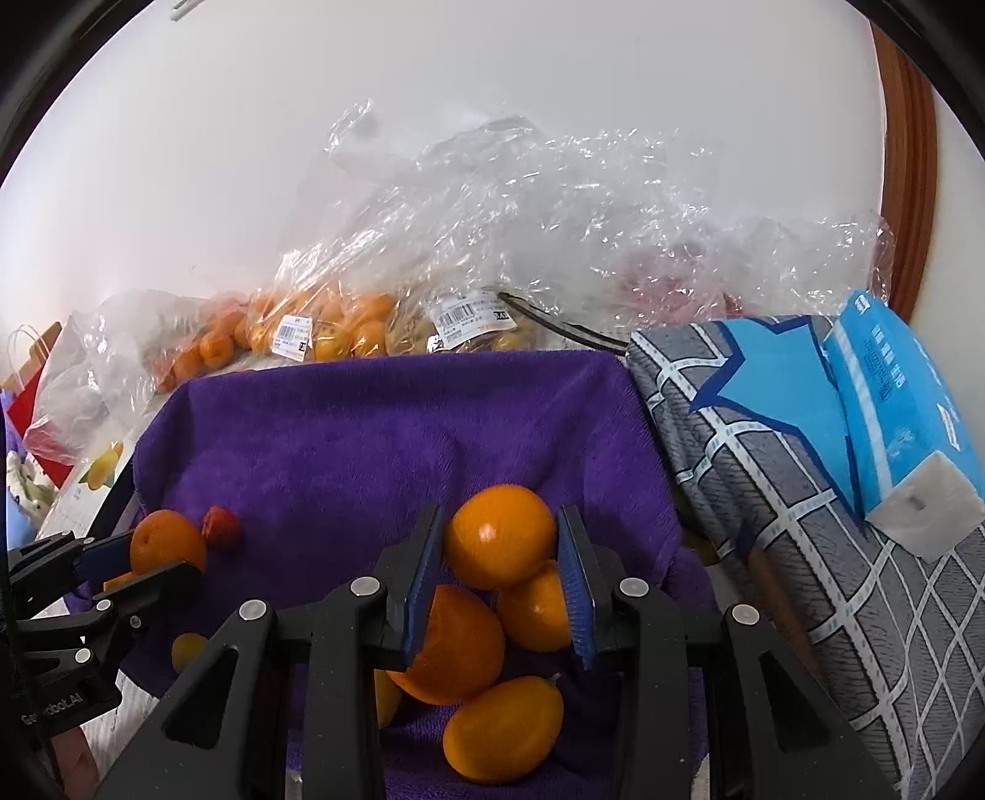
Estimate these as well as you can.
Q1. Is the grey checked cloth at pixel [769, 492] positioned on the right or on the left of the small orange at pixel [498, 534], as seen in the image?
A1. right

Q2. Based on the image, is the small orange at pixel [498, 534] less than 20 mm across?
A2. No.

